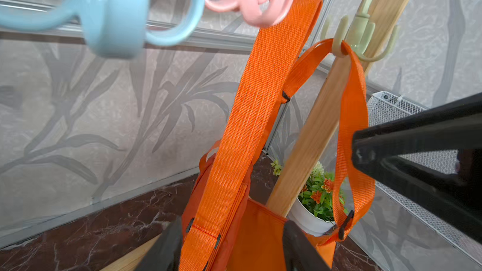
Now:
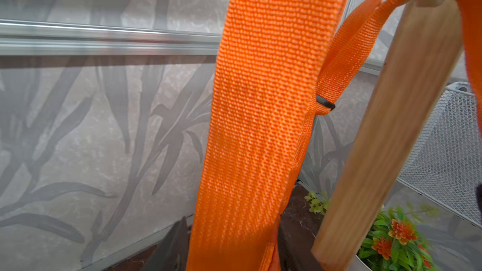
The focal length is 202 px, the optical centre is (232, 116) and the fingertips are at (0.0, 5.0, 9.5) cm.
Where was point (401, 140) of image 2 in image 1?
[327, 126]
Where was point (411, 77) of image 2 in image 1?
[337, 88]
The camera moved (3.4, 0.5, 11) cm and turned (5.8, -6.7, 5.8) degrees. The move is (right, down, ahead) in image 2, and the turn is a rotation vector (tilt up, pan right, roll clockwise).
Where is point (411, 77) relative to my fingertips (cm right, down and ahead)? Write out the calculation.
Match in image 1: (337, 88)
Lens distortion: small
Without the rotation = (337, 88) rotated by (-5.8, 6.7, -5.8) degrees = (365, 95)
Parallax in x = 365 - 411 = -46 px
Pixels from centre = 365 - 232 = 133 px
Depth = (focal length * move right - pixels from centre * move ahead) / parallax = (202 * 3.4 - 133 * 11) / (-46) = (686.8 - 1463) / (-46) = -776.2 / (-46) = 16.9 cm
Right of the camera ≈ 15.1 cm
Down from the camera ≈ -3.1 cm
Offset = (right, down, depth) - fingertips = (15.1, -3.1, 16.9) - (0.0, 5.0, 9.5) = (15.1, -8.1, 7.4) cm
Is that point where the fingertips would close? no
